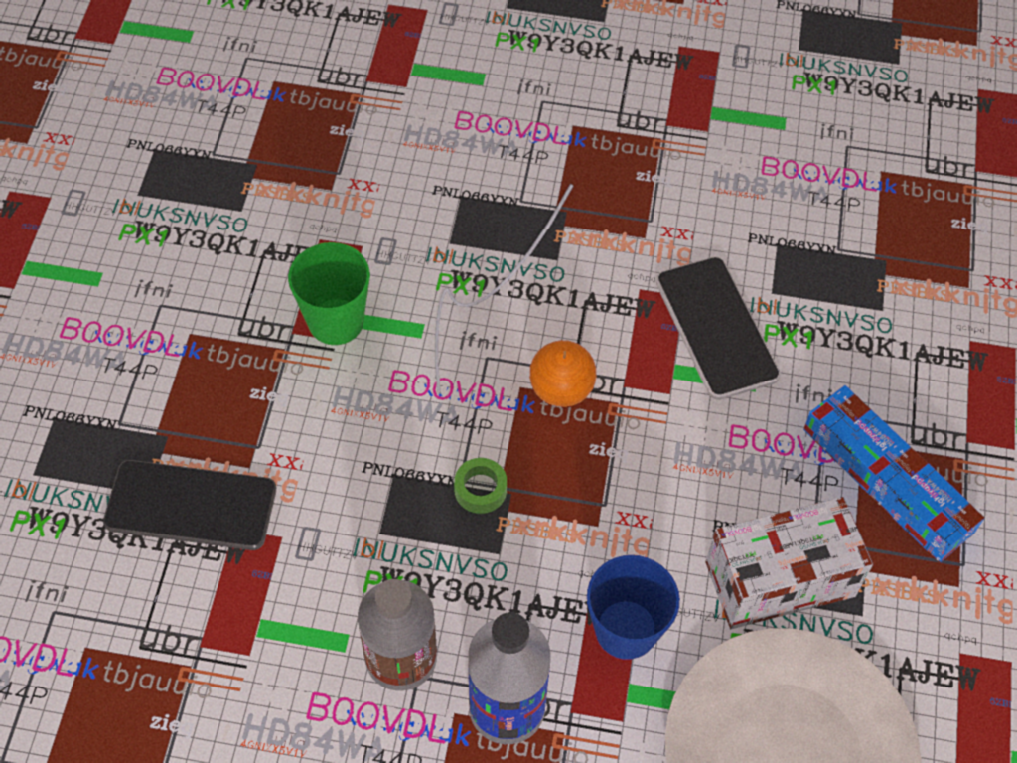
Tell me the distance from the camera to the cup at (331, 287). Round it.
1.6 metres
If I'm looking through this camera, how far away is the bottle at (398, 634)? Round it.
1.3 metres
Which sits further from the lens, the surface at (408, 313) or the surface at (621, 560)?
the surface at (408, 313)
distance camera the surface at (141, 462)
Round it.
1.5 metres
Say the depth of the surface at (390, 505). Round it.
1.5 metres
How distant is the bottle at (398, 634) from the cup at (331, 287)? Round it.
0.4 metres
